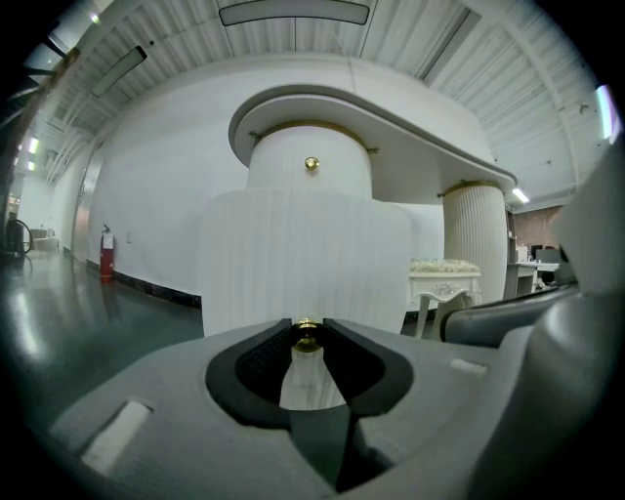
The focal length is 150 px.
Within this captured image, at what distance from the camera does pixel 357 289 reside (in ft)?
0.434

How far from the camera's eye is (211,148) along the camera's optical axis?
773 millimetres

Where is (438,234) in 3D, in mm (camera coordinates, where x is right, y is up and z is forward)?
(859, 90, 811)

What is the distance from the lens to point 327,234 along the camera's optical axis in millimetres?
127

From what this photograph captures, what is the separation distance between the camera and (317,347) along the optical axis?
0.346ft

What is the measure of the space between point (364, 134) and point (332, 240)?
13.91 inches

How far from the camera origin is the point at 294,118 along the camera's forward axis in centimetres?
27.6

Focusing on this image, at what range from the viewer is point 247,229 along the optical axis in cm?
12.5

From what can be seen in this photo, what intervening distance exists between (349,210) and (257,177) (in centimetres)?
26.1

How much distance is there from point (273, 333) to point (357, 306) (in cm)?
8.3

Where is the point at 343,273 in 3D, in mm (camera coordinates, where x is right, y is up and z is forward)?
(28, -23, 129)

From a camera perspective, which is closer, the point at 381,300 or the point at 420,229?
the point at 381,300

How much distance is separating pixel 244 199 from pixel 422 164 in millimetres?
537

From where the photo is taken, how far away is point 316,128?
0.271 meters

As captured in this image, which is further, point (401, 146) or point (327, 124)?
point (401, 146)

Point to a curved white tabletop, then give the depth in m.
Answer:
[398, 152], 0.350 m

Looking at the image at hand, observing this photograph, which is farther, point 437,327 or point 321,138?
point 437,327

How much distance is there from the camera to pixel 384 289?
141mm
